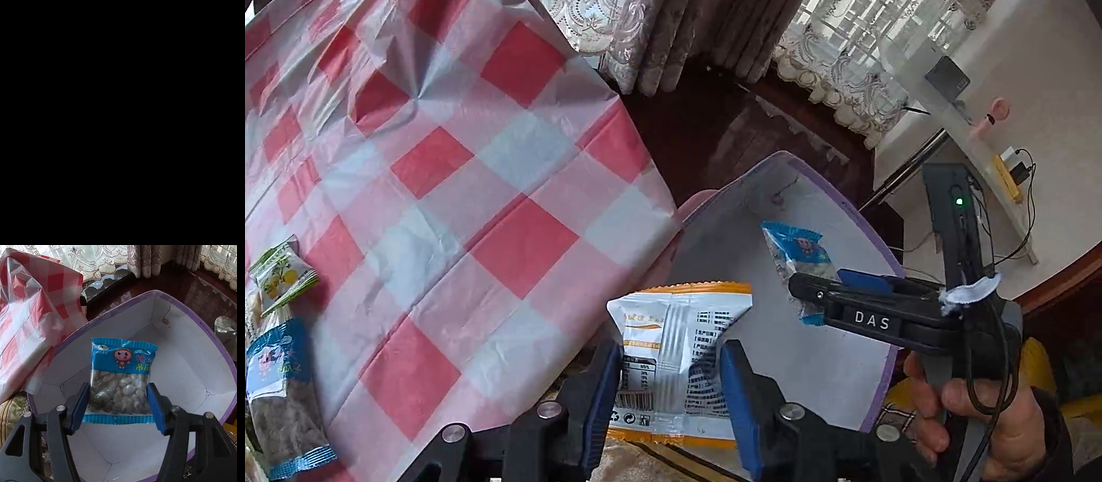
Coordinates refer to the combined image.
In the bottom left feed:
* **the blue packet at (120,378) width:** 6.2 cm.
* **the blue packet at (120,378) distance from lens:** 12.1 cm.
